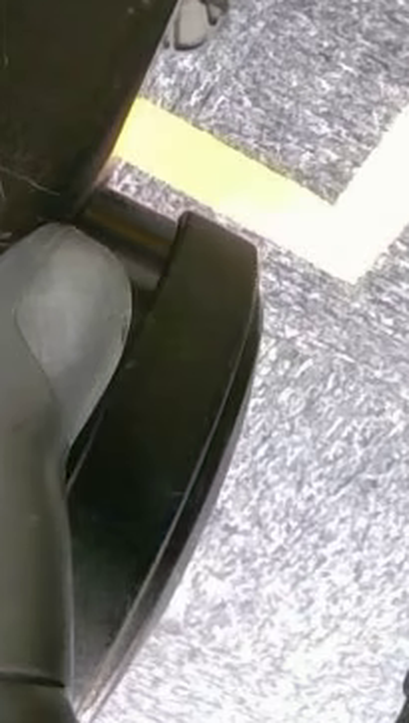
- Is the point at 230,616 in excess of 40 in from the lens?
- yes
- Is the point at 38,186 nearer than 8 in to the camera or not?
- yes
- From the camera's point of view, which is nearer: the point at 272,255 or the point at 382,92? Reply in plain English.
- Depth-wise, of the point at 272,255 and the point at 382,92, the nearer is the point at 382,92.
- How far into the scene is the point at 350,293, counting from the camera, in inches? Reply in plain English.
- From the lens, the point at 350,293 is about 32.2 in away.
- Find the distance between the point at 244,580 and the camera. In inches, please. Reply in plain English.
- From where the picture was taken, the point at 244,580 is about 45.9 in away.
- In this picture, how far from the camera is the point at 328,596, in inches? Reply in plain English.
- Relative to the camera, the point at 328,596 sits at a depth of 45.5 in.
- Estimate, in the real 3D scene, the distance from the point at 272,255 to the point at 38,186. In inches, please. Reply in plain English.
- Taking depth into account, the point at 272,255 and the point at 38,186 are 26.7 in apart.
